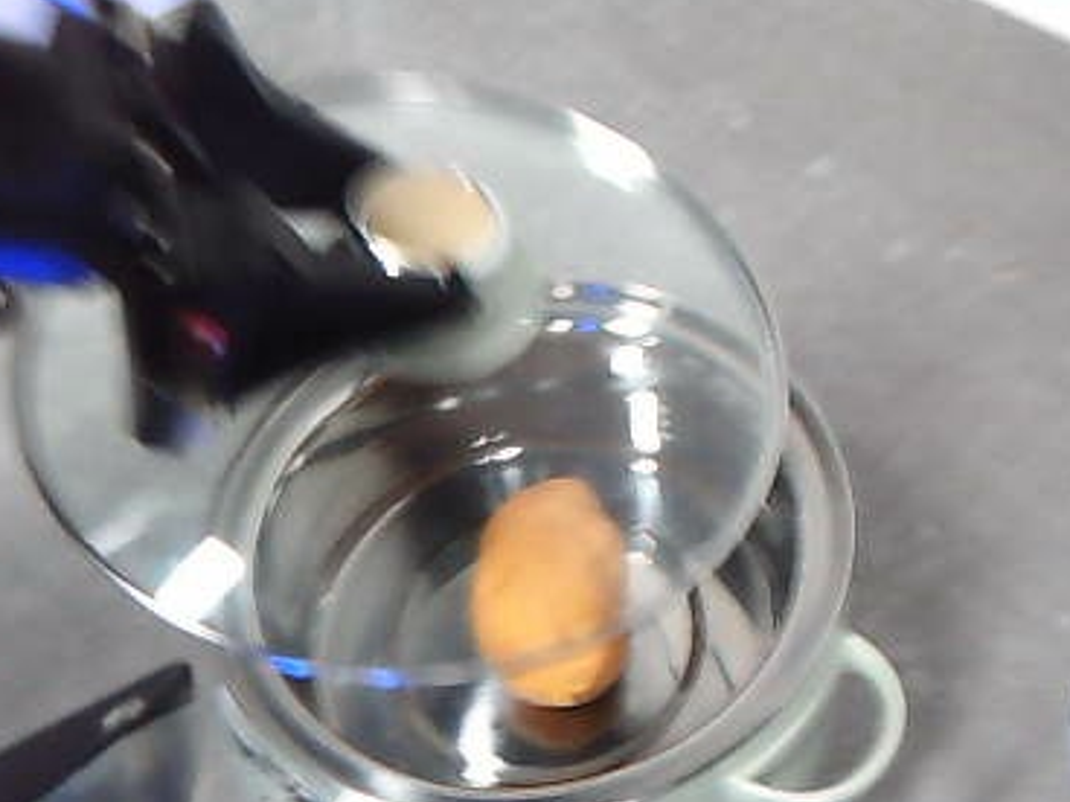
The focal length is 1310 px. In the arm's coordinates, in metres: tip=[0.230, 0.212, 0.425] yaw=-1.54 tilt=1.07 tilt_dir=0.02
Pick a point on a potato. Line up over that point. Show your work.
Potato: at (553, 588)
Spot straight below the gripper: below the picture
Error right in the picture ≈ -0.025 m
Error up in the picture ≈ 0.212 m
Picture right, in the arm's axes = (cos(yaw), sin(yaw)) = (cos(-1.54), sin(-1.54)) = (0.031, -1.000)
Picture up, in the arm's axes = (-sin(yaw), cos(yaw)) = (1.000, 0.031)
Move = error right · picture right + error up · picture up = -0.025 · (0.031, -1.000) + 0.212 · (1.000, 0.031) = (0.211, 0.032) m
New position = tip + move = (0.230, 0.212) + (0.211, 0.032) = (0.441, 0.244) m
Length of the move = √(0.211² + 0.032²) = 0.213 m
Lined up already (within 0.02 m)? 0.213 ≥ 0.02, so no
